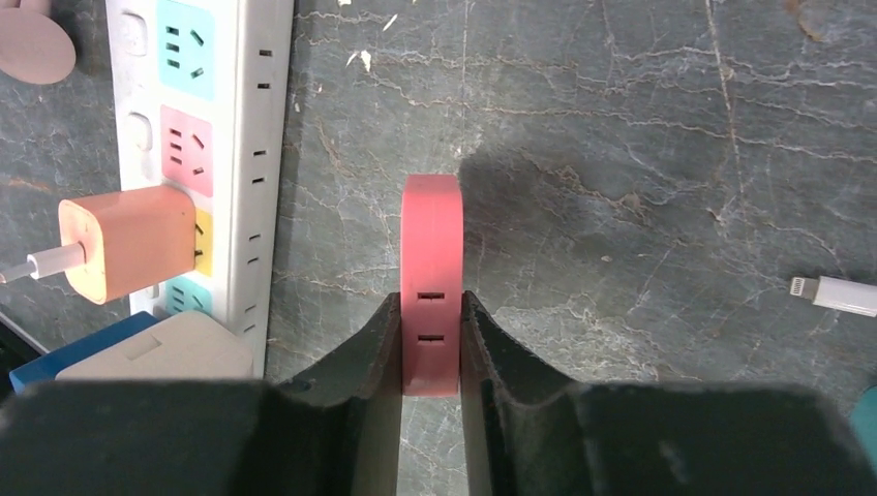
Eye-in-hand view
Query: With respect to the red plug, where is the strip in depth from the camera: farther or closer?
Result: Farther
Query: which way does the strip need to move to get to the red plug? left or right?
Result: Right
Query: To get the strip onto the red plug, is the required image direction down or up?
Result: Down
